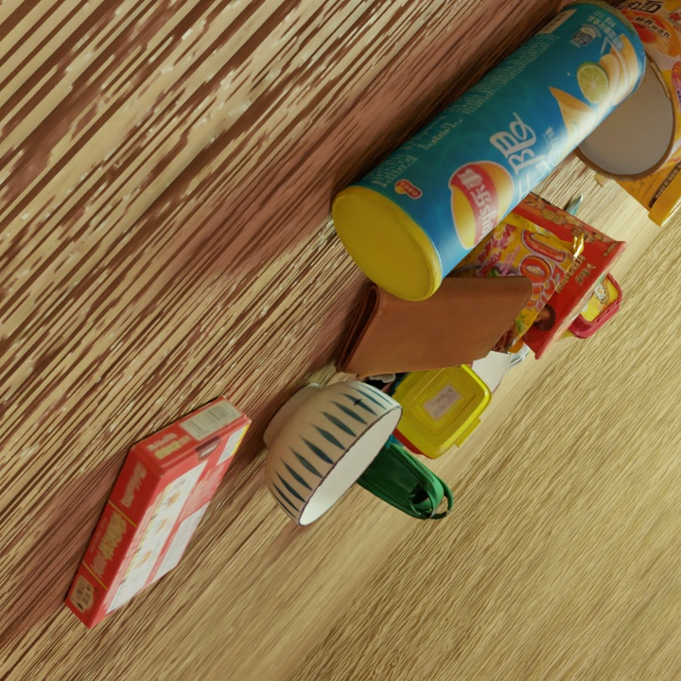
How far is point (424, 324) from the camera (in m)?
0.646
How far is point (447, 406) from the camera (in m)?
0.793
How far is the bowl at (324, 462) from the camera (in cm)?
65.5
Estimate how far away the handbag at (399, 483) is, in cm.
110.2
